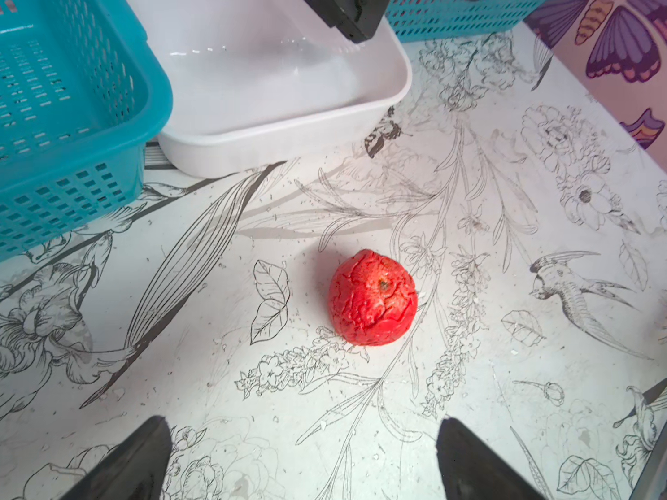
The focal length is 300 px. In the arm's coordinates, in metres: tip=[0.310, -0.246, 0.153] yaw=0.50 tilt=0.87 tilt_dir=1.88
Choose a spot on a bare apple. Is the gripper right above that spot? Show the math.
Bare apple: pixel (373, 297)
Spot straight below the gripper: (265, 410)
Offset right in the picture ≈ 0.064 m
Offset up in the picture ≈ 0.067 m
Picture right, in the arm's axes = (cos(yaw), sin(yaw)) = (cos(0.50), sin(0.50)) = (0.878, 0.479)
Picture up, in the arm's axes = (-sin(yaw), cos(yaw)) = (-0.479, 0.878)
Move = offset right × picture right + offset up × picture up = 0.064 × (0.878, 0.479) + 0.067 × (-0.479, 0.878) = (0.024, 0.089) m
Target = tip + move = (0.310, -0.246) + (0.024, 0.089) = (0.334, -0.157) m
Length of the move = √(0.024² + 0.089²) = 0.092 m
Lined up (within 0.02 m)? 0.092 ≥ 0.02, so no
